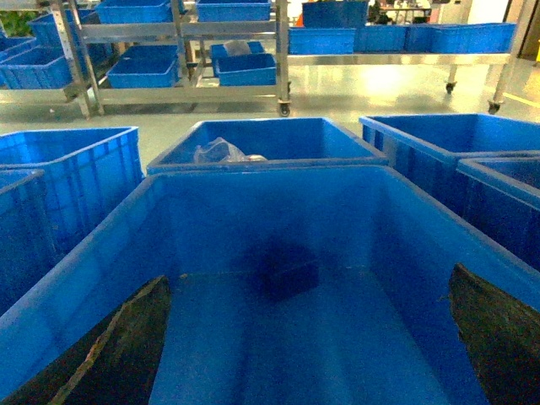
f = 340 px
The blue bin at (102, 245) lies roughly 23.9 centimetres from the fingertips.
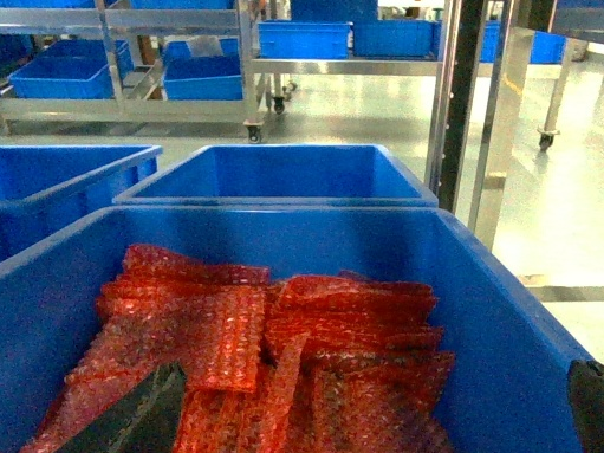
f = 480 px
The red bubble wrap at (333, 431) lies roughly 22.5 centimetres from the fingertips.
